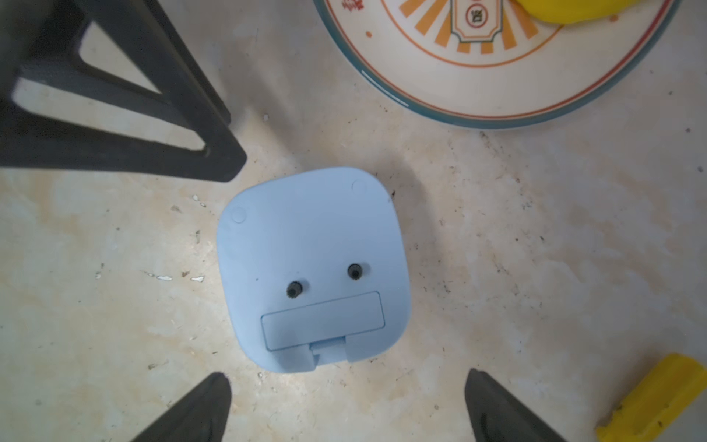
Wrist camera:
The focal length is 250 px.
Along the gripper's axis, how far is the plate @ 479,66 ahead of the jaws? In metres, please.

It's 0.102 metres.

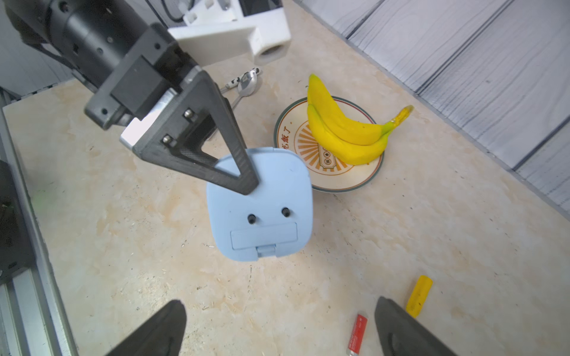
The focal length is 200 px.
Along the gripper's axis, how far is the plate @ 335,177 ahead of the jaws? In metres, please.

It's 0.252 metres.

